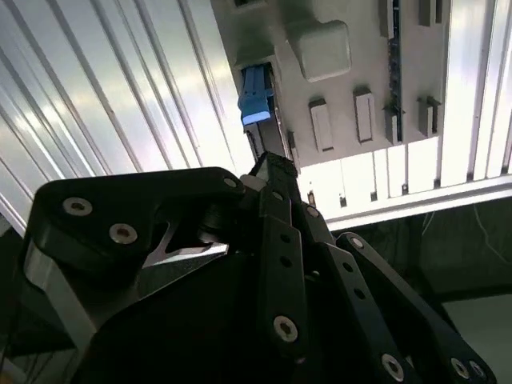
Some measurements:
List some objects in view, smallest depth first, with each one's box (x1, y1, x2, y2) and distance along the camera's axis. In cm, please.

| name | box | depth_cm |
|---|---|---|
| blue plastic clip | [238, 65, 274, 126] | 19.0 |
| gray plastic board | [212, 0, 450, 166] | 30.4 |

